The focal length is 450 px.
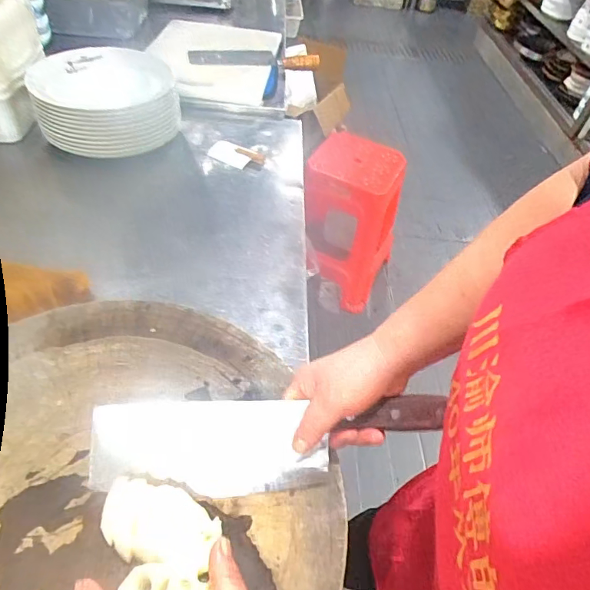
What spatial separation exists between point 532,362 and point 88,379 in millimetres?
414

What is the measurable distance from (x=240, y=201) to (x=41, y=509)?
0.557 meters

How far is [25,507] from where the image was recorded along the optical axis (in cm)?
36.7

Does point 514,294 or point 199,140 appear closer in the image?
point 514,294

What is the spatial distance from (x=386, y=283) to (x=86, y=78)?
4.366 feet

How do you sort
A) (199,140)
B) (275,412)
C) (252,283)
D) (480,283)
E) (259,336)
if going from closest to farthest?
(480,283) → (275,412) → (259,336) → (252,283) → (199,140)

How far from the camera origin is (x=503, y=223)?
14.75 inches

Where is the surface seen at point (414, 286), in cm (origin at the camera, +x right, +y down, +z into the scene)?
(58.4, -3.9, 218.2)

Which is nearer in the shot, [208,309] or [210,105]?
[208,309]

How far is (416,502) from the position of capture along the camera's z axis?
57.4 centimetres

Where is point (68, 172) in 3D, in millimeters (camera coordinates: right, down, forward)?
(-420, -227, 828)

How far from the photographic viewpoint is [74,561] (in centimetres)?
34.4

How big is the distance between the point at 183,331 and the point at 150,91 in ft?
2.418

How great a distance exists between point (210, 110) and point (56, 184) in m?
0.378

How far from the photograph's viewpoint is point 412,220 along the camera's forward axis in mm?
2221

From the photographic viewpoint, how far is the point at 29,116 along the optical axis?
90.2 cm

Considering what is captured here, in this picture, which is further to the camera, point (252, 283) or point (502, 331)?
point (252, 283)

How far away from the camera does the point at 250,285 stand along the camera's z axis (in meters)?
0.657

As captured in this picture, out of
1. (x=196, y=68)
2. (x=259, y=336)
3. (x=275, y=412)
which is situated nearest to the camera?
(x=275, y=412)

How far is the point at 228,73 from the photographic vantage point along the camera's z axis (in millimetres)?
1170

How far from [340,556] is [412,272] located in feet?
6.289

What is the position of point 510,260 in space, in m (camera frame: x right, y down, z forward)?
(0.101, -0.016, 0.210)

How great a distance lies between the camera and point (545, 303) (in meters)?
0.168
